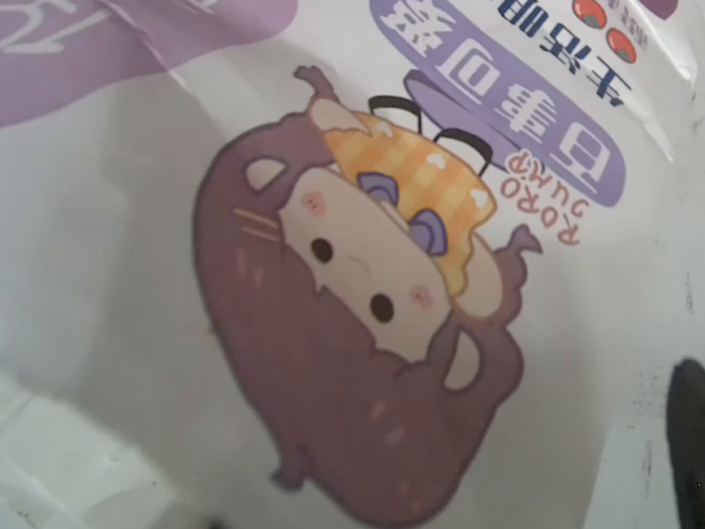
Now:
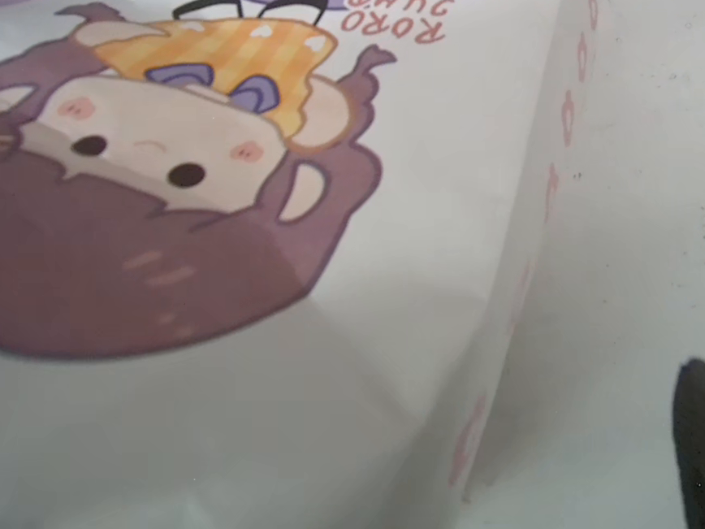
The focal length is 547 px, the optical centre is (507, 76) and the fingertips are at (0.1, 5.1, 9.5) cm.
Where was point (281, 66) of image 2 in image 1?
[450, 209]
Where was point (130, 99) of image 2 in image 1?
[347, 205]
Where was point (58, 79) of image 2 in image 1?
[301, 162]
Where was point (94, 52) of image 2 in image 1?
[324, 138]
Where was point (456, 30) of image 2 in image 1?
[587, 239]
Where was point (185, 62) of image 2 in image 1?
[381, 172]
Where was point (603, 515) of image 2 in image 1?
out of view
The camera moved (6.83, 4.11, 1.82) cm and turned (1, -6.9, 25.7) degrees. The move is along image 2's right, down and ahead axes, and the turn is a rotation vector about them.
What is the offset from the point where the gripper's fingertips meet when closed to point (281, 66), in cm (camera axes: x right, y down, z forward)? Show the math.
In image 1: (450, 209)
Lens distortion: small
Corrected for the turn = (450, 209) rotated by (-1, 6.9, -25.7) degrees = (580, 216)
Parallax in x = 580 - 281 = 299 px
Pixels from centre = 580 - 507 = 73 px
Depth = (focal length × move right - pixels from centre × move ahead) / parallax = (547 × 6.83 - 73 × 1.82) / 299 = (3736.01 - 132.86) / 299 = 3603.15 / 299 = 12.1 cm
Right of the camera = (x - centre x) × depth / focal length = (281 - 507) × 12.1 / 547 = -5.0 cm
Down from the camera = (y - centre y) × depth / focal length = (66 - 76) × 12.1 / 547 = -0.2 cm
From the fingertips = (right, down, depth) - fingertips = (-5.0, -0.2, 12.1) - (0.1, 5.1, 9.5) = (-5.1, -5.3, 2.6) cm
Between the fingers? no
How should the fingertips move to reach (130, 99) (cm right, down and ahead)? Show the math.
In image 1: (347, 205)
Lens distortion: small
Corrected for the turn = (347, 205) rotated by (-1, 6.9, -25.7) degrees = (486, 254)
Parallax in x = 486 - 130 = 356 px
Pixels from centre = 486 - 507 = -21 px
Depth = (focal length × move right - pixels from centre × move ahead) / parallax = (547 × 6.83 - (-21) × 1.82) / 356 = (3736.01 - (-38.22)) / 356 = 3774.23 / 356 = 10.6 cm
Right of the camera = (x - centre x) × depth / focal length = (130 - 507) × 10.6 / 547 = -7.3 cm
Down from the camera = (y - centre y) × depth / focal length = (99 - 76) × 10.6 / 547 = 0.4 cm
From the fingertips = (right, down, depth) - fingertips = (-7.3, 0.4, 10.6) - (0.1, 5.1, 9.5) = (-7.4, -4.7, 1.1) cm
Between the fingers? no
